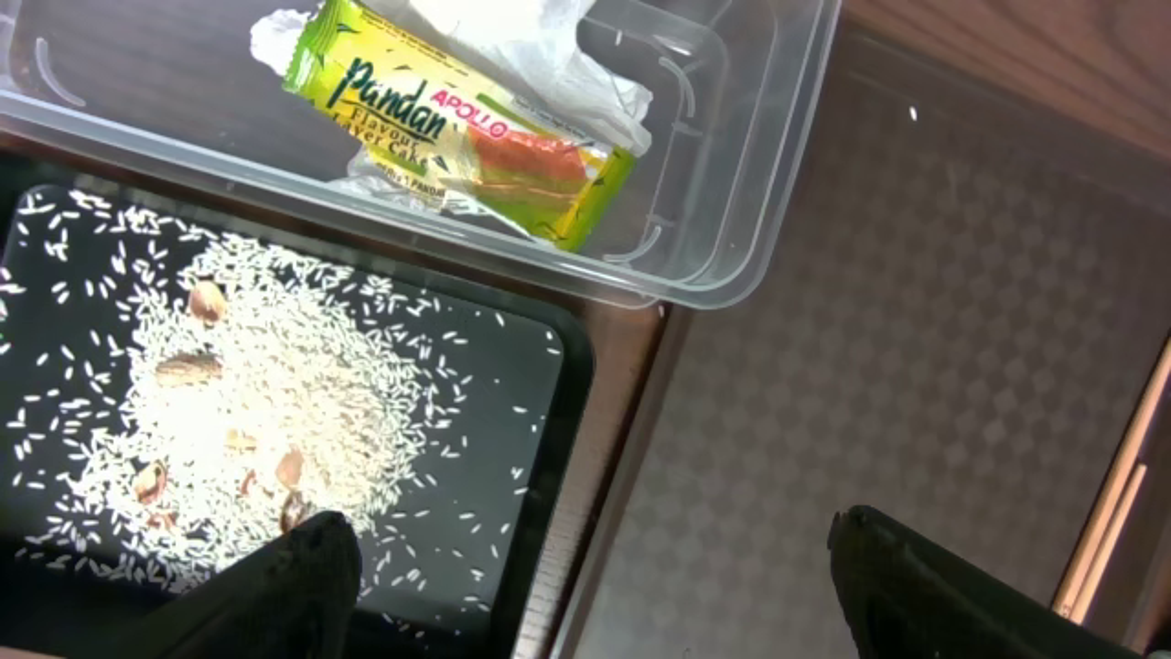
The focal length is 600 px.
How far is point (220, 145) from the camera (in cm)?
26.5
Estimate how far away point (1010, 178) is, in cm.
31.5
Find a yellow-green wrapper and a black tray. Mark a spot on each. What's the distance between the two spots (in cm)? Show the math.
Yellow-green wrapper: at (452, 134), depth ≈ 24.6 cm
Black tray: at (531, 376), depth ≈ 28.9 cm
Offset across the image ≈ 10.7 cm
Depth offset = 28.9 - 24.6 = 4.3 cm
Straight-line distance = √(offset across the image² + depth offset²) = √(10.7² + 4.3²) = 11.5 cm
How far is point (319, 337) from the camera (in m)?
0.275
